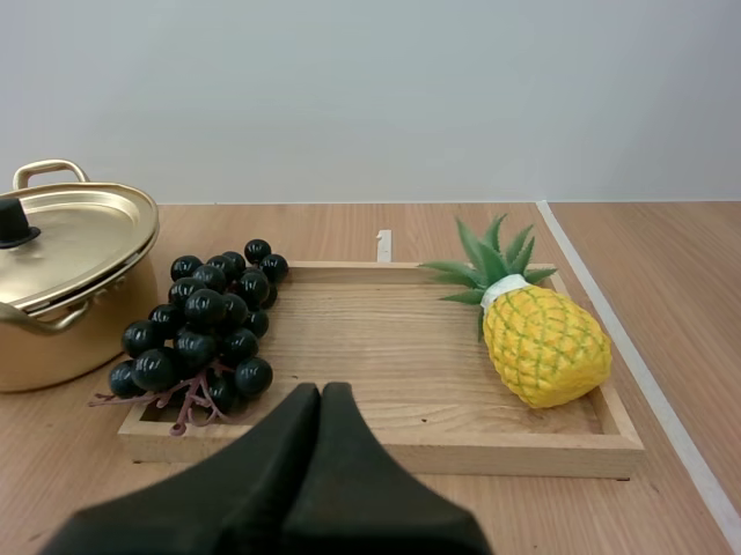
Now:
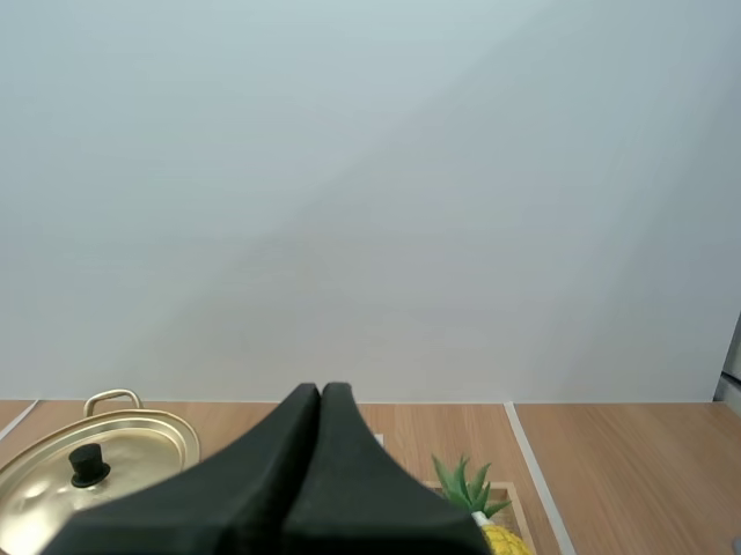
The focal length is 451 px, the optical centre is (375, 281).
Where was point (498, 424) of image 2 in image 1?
[529, 221]
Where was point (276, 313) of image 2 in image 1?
[253, 79]
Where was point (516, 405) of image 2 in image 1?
[551, 203]
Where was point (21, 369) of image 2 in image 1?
out of view
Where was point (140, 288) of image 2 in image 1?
[73, 42]
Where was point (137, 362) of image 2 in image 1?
[91, 154]
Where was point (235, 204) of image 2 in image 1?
out of view
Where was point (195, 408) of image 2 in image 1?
[167, 211]
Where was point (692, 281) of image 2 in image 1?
out of view
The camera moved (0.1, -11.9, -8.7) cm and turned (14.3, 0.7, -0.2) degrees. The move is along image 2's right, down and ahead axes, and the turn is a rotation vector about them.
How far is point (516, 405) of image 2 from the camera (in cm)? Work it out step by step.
In image 1: (551, 203)
Lens distortion: small
Corrected for the turn = (551, 203) rotated by (-14.3, -0.7, 0.2) degrees = (543, 317)
Parallax in y = 317 - 405 = -88 px
Pixels from centre = 317 - 281 = 36 px
Depth = (focal length × move down - pixels from centre × move ahead) / parallax = (451 × (-11.9) - 36 × (-8.7)) / (-88) = (-5366.9 - (-313.2)) / (-88) = -5053.7 / (-88) = 57.4 cm
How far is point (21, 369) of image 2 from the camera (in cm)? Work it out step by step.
In image 1: out of view, so can't triangulate
Depth ≈ 57.4 cm
